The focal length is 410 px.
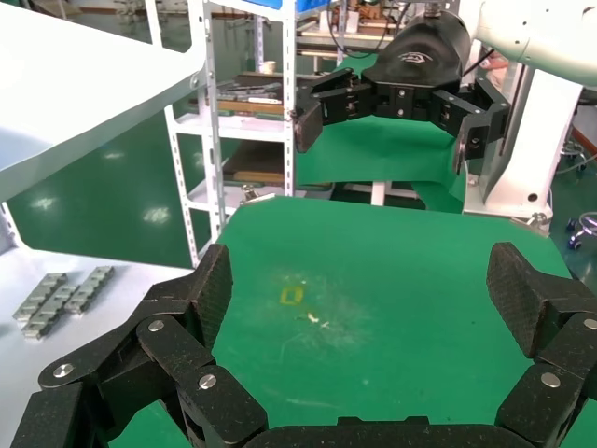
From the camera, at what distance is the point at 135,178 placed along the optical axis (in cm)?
285.4

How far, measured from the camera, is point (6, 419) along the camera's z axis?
1.920 feet

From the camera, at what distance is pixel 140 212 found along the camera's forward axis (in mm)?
2489

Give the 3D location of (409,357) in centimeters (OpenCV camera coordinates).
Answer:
(14.1, 17.0, 50.3)

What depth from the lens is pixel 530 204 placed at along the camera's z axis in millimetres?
1971

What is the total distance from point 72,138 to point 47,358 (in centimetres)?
46.2

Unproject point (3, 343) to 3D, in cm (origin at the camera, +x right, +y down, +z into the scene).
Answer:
(-48.0, 19.6, 69.5)

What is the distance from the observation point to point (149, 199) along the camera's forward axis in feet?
8.582

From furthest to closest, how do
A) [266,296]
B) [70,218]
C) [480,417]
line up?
1. [70,218]
2. [266,296]
3. [480,417]

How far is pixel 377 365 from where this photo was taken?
495 millimetres

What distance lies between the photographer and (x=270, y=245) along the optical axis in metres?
0.710

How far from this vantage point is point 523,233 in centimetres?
74.2

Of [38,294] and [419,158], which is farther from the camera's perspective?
[419,158]

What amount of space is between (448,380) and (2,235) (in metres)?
0.921

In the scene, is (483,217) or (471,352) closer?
(471,352)

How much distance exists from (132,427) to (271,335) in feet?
0.608

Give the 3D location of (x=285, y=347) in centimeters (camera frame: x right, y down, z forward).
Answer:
(-1.5, 15.8, 51.9)

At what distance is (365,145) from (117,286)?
3.137ft

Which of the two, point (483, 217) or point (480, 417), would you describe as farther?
point (483, 217)

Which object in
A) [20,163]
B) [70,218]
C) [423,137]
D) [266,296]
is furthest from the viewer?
[70,218]

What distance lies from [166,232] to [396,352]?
78.89 inches

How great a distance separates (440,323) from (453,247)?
195 millimetres

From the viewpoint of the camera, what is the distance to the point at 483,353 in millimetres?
508
